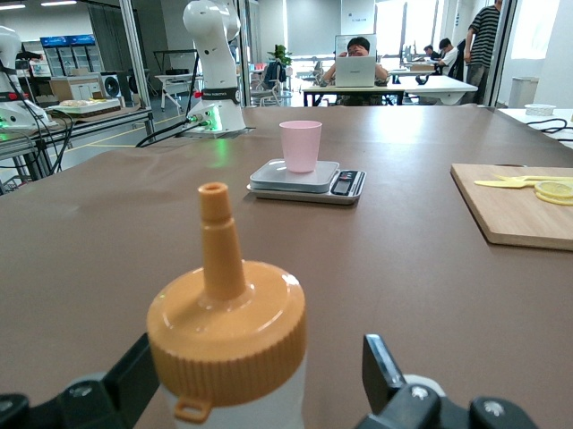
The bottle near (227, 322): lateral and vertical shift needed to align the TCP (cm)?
left 1; up 3

